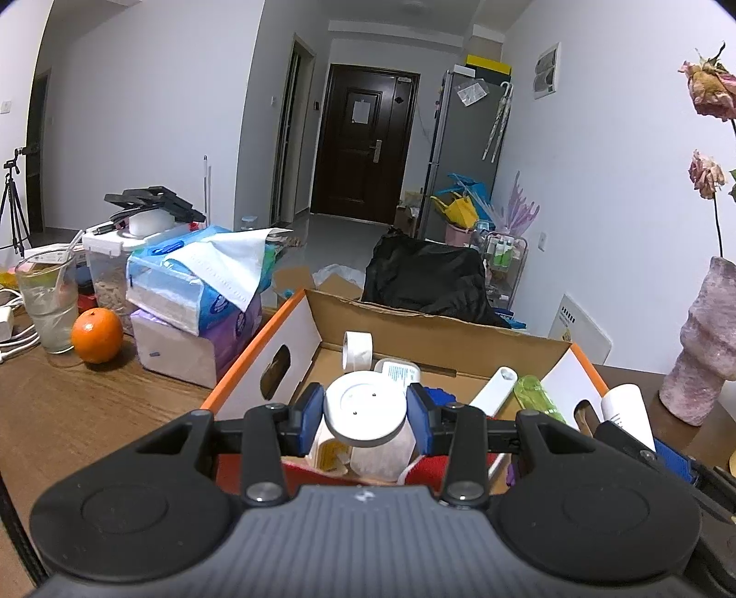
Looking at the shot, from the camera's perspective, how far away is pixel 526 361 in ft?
1.250

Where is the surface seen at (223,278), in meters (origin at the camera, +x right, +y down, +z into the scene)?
(-0.131, -0.026, 0.298)

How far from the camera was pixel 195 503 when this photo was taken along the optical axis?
0.051 m

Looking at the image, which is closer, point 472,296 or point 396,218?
point 472,296

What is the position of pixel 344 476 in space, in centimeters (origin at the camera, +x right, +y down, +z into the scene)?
(-1.2, 9.3, 17.1)

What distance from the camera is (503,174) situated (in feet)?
7.865

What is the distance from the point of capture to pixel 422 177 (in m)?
4.359

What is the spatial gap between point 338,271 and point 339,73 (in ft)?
10.605

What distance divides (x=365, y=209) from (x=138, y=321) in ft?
14.837

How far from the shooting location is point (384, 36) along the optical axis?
3.473 m

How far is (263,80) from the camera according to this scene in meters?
2.304

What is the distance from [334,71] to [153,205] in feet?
15.203

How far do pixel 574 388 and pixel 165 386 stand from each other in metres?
0.435

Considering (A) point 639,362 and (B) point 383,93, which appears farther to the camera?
(B) point 383,93

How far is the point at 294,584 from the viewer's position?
3.6 centimetres

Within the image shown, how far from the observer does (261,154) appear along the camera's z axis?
2.751 metres

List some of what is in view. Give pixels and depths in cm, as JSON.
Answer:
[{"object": "white tube", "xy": [495, 391], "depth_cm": 34.0}, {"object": "white-lidded jar", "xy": [366, 407], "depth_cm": 13.4}, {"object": "box stand tissue packs", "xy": [198, 295], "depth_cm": 26.8}, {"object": "lidded food container", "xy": [108, 272], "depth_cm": 32.1}, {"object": "white tape roll", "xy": [358, 350], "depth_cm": 35.0}, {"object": "green bottle", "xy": [536, 396], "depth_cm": 32.9}]

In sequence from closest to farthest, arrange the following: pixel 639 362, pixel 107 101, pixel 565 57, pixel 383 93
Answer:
pixel 639 362, pixel 565 57, pixel 107 101, pixel 383 93
